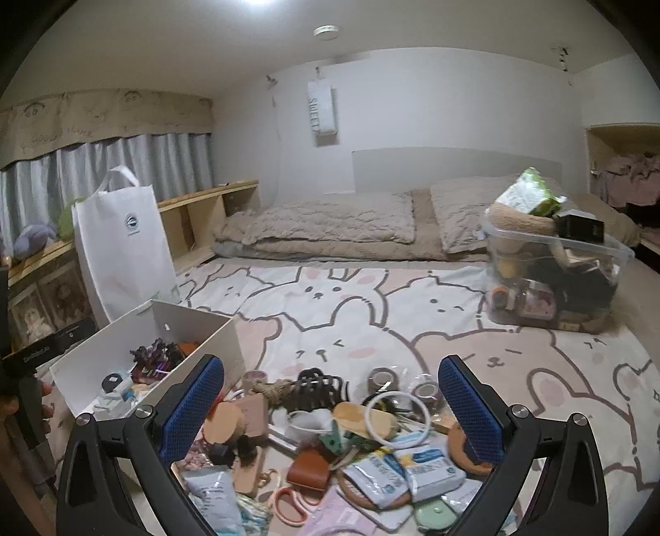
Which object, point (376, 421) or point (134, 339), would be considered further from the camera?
point (134, 339)

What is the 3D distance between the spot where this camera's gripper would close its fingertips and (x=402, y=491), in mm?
201

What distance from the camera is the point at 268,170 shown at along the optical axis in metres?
1.310

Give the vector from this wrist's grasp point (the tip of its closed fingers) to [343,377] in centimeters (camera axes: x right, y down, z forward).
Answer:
(1.8, 11.7, 26.6)

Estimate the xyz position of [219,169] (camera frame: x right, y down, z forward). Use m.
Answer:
(-0.715, -0.722, 1.380)

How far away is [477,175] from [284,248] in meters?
0.970

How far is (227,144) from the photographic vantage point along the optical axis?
4.235 feet

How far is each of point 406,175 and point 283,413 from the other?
1145 millimetres

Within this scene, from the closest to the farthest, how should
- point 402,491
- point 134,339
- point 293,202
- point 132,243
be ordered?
point 402,491 < point 134,339 < point 132,243 < point 293,202

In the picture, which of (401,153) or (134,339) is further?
(401,153)

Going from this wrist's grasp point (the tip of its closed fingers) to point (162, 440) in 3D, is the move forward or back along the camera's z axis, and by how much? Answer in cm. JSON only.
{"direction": "back", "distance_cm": 7.3}

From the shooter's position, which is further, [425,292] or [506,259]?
[425,292]

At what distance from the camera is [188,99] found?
3.290 feet

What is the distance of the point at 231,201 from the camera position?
139.4 cm

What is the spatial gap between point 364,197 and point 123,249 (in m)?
0.933

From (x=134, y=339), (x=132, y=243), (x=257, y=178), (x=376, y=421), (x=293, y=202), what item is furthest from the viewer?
(x=257, y=178)

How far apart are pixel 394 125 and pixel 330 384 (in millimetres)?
1185

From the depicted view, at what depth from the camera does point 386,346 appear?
45.6 cm

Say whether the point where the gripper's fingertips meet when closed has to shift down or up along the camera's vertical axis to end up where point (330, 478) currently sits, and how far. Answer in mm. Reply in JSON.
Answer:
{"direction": "down", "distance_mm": 182}

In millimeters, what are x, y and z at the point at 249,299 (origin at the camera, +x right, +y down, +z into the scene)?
(-230, 45, 684)

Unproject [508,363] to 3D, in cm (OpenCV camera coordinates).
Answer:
(30.7, 14.0, 35.0)

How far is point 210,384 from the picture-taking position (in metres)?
0.092

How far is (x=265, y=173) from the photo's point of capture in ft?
4.339

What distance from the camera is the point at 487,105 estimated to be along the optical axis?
0.838 meters

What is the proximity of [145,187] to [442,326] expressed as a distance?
82.3 cm

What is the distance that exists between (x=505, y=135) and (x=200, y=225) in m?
1.605

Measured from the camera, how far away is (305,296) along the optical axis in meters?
0.681
